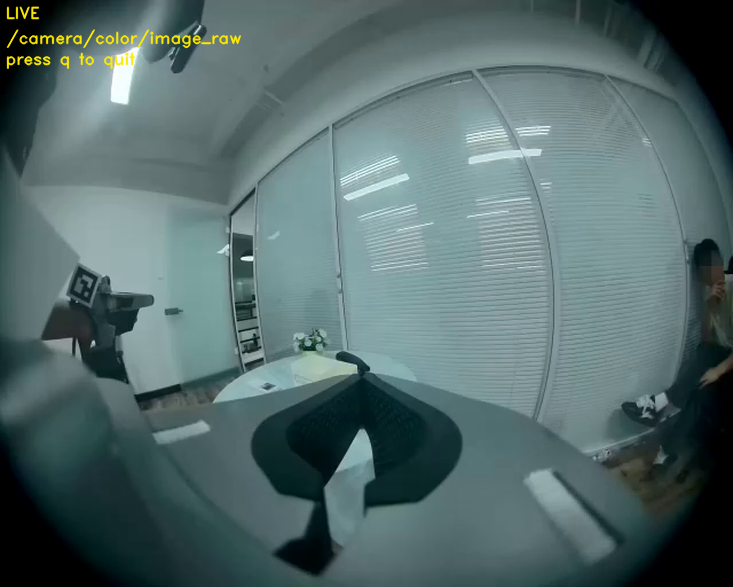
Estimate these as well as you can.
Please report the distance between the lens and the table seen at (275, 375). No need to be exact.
71 cm
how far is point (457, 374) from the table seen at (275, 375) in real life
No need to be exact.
87 cm
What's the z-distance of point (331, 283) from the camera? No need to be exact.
110 cm
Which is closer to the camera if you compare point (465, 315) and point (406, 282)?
Point (465, 315)
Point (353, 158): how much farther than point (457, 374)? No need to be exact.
21 cm
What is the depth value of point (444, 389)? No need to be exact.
78 cm
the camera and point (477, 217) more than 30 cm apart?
Yes
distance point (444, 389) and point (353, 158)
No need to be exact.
146 cm
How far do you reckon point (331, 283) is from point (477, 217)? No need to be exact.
89 cm
